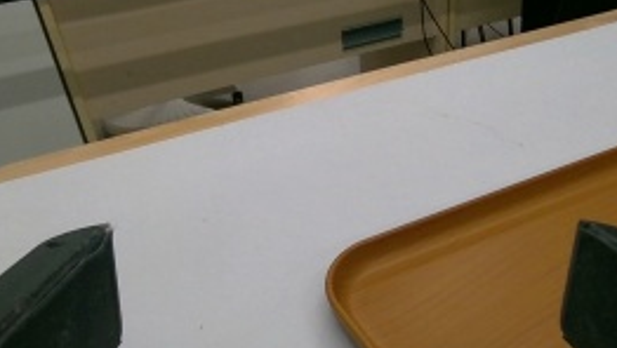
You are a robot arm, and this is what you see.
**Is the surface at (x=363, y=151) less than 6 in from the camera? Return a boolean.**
false

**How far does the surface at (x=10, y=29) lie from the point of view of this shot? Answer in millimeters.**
1172 mm

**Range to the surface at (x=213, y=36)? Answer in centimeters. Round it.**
139 cm

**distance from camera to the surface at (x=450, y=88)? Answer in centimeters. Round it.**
45 cm

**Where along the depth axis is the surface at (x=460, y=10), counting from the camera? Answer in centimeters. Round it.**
164 cm

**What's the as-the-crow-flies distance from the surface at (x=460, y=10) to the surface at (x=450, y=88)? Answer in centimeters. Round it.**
132 cm

